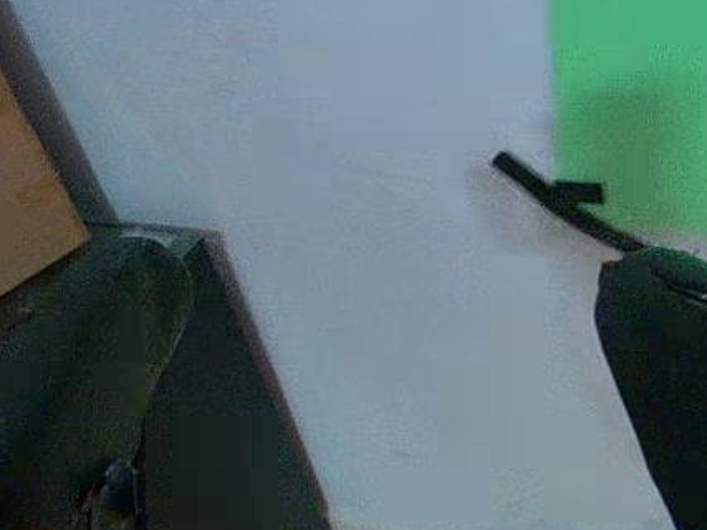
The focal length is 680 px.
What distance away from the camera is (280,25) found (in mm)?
488

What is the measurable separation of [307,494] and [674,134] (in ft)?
2.133

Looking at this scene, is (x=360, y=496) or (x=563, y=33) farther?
(x=360, y=496)

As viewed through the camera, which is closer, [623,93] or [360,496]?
[623,93]

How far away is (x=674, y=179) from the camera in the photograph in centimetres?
41.1

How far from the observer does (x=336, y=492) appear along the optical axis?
92.4 centimetres

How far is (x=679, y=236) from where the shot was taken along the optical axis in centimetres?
43.2

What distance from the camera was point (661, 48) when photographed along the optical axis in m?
0.368

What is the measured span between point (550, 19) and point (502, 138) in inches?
3.46

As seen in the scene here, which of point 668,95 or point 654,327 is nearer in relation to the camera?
point 654,327

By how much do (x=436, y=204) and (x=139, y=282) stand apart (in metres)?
0.443

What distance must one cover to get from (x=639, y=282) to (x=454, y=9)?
36.2 centimetres

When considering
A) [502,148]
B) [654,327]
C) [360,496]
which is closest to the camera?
[654,327]

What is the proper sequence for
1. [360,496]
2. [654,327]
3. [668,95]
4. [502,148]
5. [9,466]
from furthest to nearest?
[360,496]
[502,148]
[668,95]
[654,327]
[9,466]

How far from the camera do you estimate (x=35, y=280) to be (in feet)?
1.952

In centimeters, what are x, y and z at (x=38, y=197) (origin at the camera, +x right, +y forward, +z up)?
(-28.0, 59.0, 6.0)

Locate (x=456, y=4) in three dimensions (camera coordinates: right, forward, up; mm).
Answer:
(63, 410, 161)

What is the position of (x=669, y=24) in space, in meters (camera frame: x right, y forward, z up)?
(0.169, 0.357, 0.129)

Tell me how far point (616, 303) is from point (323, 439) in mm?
798

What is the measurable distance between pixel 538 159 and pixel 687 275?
0.379 metres

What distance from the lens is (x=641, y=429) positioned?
0.303 feet

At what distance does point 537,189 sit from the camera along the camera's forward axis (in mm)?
463

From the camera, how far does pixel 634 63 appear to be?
37.9 centimetres
